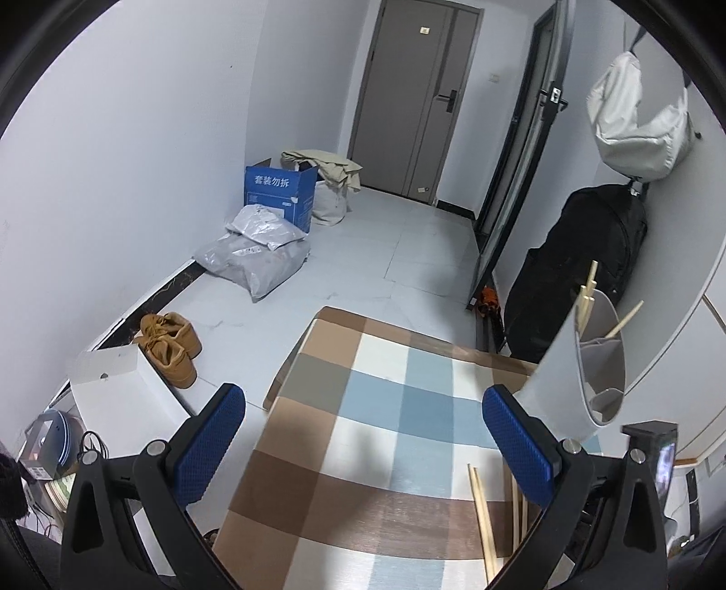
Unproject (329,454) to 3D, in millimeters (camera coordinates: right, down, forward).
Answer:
(-30, 132, 229)

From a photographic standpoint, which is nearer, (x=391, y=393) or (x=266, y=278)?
(x=391, y=393)

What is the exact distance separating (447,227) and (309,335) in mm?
1922

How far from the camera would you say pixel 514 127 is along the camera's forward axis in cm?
149.6

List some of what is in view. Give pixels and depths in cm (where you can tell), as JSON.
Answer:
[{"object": "white box", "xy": [113, 376]}, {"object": "blue carton", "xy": [279, 191], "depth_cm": 113.2}, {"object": "black bag", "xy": [580, 268], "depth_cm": 41.7}]

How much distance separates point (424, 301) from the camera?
1.182m

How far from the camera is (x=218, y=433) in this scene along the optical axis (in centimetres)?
8.2

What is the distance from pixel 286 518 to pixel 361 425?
0.119 m

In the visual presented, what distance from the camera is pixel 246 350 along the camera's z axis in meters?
0.808

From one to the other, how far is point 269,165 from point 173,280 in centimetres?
79.5

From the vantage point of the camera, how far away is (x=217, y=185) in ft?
3.107

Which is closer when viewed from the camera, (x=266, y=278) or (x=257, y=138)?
(x=266, y=278)

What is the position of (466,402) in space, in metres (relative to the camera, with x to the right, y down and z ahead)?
(0.124, 0.111, 0.306)

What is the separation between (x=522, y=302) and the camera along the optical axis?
621mm

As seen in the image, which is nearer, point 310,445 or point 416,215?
point 310,445

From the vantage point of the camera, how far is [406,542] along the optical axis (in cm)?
17.3

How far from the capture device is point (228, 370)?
738 millimetres

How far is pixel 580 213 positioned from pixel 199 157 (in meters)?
1.163
